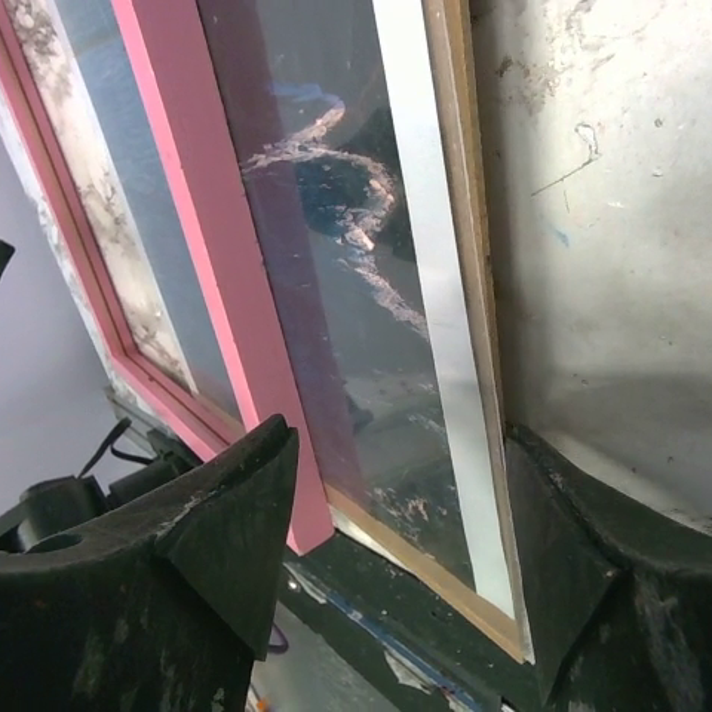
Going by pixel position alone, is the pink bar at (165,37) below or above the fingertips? In the picture, the pink bar at (165,37) is above the fingertips.
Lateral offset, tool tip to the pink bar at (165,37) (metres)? My estimate is 0.077 m left.
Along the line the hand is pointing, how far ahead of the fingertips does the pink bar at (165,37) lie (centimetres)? 11.9 cm from the fingertips.
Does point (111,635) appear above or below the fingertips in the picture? In the picture, point (111,635) is below the fingertips.
